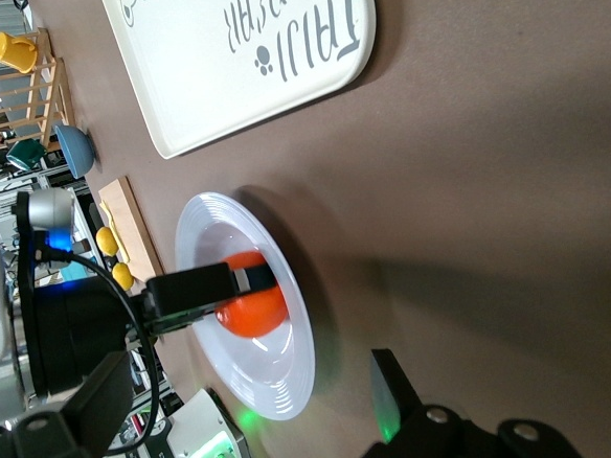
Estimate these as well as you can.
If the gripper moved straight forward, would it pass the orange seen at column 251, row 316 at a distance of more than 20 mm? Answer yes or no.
yes
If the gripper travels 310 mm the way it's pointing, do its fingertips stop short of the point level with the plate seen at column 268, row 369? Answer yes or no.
no
